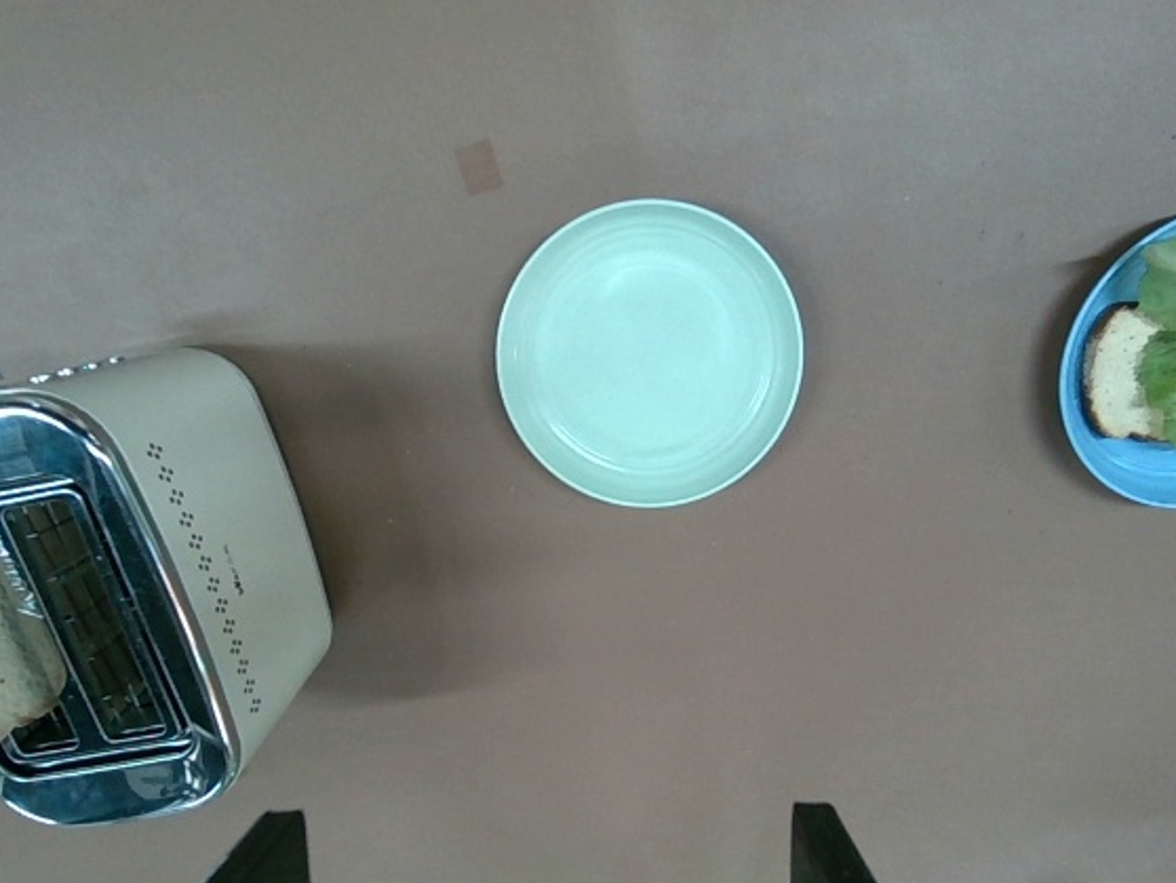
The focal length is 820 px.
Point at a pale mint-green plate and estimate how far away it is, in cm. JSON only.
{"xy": [650, 331], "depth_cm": 54.0}
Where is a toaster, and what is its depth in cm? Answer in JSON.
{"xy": [125, 485], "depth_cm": 40.4}
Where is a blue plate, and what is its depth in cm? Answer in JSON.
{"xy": [1151, 473], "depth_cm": 56.0}
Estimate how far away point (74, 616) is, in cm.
42.6
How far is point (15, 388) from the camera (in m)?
0.397
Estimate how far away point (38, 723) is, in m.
0.451
